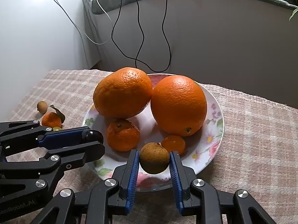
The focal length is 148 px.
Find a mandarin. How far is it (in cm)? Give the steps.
Pixel: (122, 134)
Opposite edges: (122, 119), (122, 151)
Apparent size = 151 − 119 = 32 px
Physical size ≈ 3.7 cm
Distance from the camera = focal length × physical size ÷ apparent size = 148 × 3.7 ÷ 32 = 17.1 cm
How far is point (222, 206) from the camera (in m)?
0.062
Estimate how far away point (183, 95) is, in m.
0.143
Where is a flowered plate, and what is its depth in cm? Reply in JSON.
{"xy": [214, 133], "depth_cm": 15.0}
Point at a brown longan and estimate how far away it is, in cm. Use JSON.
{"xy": [154, 161], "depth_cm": 11.1}
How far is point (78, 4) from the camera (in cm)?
44.2
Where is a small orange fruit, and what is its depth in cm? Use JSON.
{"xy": [174, 144], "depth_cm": 14.9}
